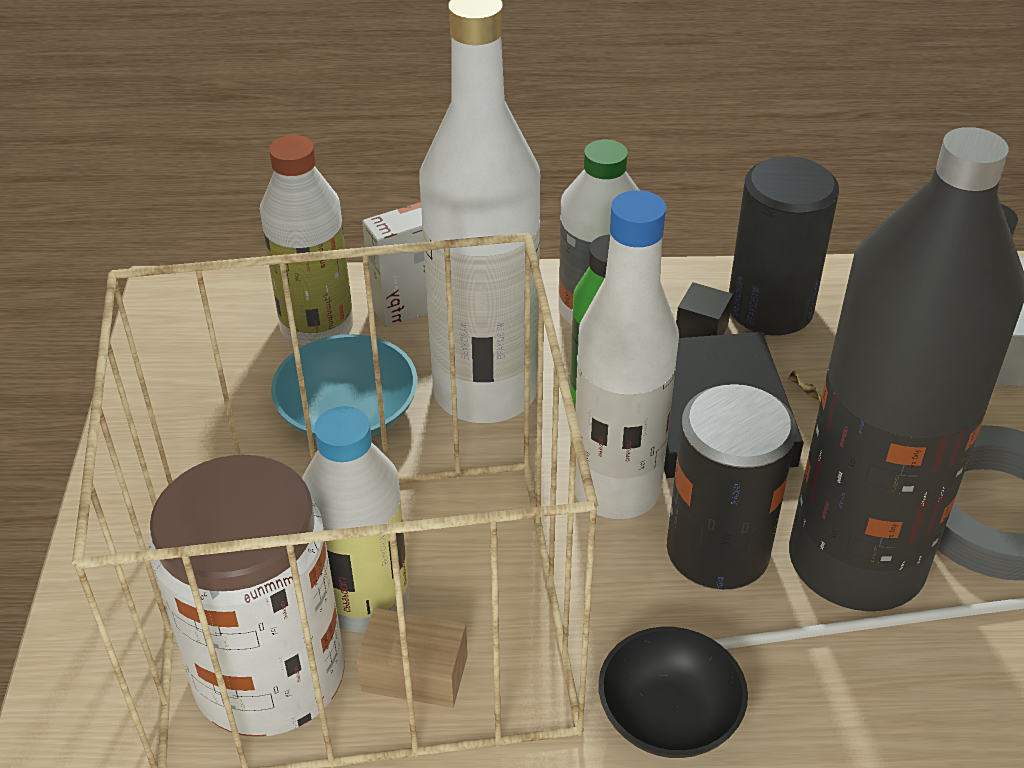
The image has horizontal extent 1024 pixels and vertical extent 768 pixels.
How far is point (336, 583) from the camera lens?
2.522 ft

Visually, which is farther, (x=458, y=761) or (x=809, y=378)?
(x=809, y=378)

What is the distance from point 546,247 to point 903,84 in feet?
2.978

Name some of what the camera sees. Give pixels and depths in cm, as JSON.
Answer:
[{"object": "can", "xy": [729, 485], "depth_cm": 74.9}, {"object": "jar", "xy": [249, 593], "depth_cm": 65.7}]

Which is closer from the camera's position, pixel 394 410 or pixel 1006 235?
pixel 1006 235

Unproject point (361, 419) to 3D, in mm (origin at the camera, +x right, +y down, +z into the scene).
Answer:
(-82, 19, 716)

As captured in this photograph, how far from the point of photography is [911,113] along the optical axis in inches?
102.22

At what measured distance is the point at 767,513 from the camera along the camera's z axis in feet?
2.538

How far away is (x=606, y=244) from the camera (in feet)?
2.811

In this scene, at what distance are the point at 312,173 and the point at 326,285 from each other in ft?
0.283

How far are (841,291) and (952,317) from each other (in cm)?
38.6

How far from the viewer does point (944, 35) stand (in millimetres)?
2814

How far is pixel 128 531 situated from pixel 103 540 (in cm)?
1.6

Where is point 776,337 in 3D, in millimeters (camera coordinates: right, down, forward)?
(199, -35, 989)

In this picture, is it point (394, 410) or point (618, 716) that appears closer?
point (618, 716)

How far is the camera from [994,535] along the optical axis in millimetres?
820

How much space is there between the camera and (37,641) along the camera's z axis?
795 millimetres

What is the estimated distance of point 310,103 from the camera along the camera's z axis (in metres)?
2.632
